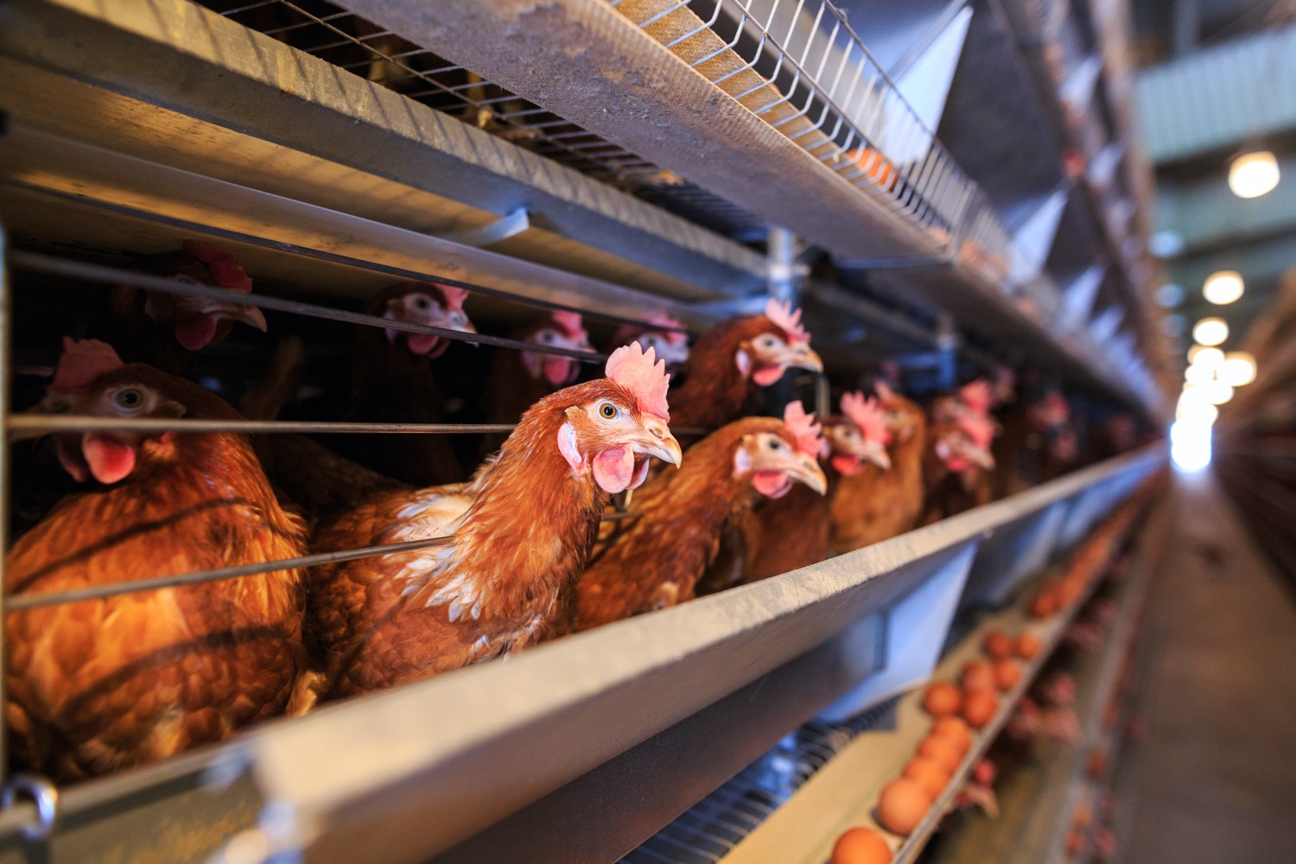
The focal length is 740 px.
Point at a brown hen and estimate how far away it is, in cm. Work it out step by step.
Location: (136, 535)
Opposite edges: (132, 765), (168, 376)
Apparent span = sqrt((168 - 132)^2 + (765 - 376)^2) = 391 px
True span ≈ 26.9 cm
Depth = focal length * true span / apparent span = 740 * 26.9 / 391 = 50.9 cm
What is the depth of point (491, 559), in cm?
59.6
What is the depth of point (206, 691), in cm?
50.6
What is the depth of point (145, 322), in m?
0.639
